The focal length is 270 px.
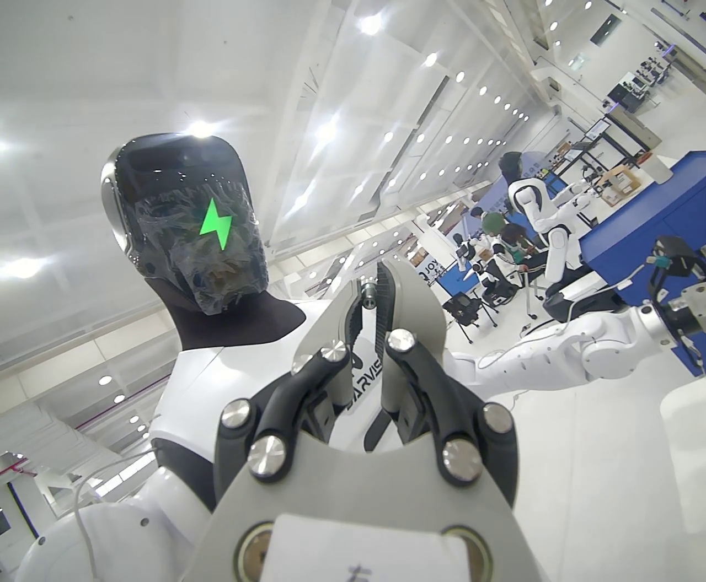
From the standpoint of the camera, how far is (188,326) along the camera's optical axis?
1.071 ft

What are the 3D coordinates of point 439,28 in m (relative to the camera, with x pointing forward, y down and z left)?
(4.469, -4.400, -1.311)

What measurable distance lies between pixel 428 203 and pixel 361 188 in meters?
2.417

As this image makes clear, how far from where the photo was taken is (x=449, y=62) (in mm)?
5255

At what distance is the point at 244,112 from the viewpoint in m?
3.518

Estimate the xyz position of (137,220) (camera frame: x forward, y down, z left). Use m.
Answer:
(0.266, -0.061, 0.243)

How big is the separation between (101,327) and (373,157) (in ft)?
19.948

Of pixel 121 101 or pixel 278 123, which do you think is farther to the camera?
pixel 278 123

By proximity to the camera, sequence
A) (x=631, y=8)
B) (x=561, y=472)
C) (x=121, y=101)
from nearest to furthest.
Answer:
(x=561, y=472)
(x=121, y=101)
(x=631, y=8)

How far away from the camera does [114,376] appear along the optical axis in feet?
13.837

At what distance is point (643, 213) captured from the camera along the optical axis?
123.9 cm

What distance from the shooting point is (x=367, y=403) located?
274 millimetres

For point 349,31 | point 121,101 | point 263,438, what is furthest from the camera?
point 349,31

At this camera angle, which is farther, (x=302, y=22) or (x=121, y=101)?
(x=302, y=22)

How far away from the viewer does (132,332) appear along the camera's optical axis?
168.95 inches

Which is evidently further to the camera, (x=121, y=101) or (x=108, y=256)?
(x=108, y=256)

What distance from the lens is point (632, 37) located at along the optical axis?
16.207 ft

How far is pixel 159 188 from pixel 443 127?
25.686 feet

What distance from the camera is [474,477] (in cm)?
5.4

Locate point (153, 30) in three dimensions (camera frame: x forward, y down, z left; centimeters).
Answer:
(233.4, -247.4, 212.8)

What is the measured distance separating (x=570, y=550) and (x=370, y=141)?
601.1cm

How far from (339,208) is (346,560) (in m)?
6.576

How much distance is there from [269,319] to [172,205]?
0.168m
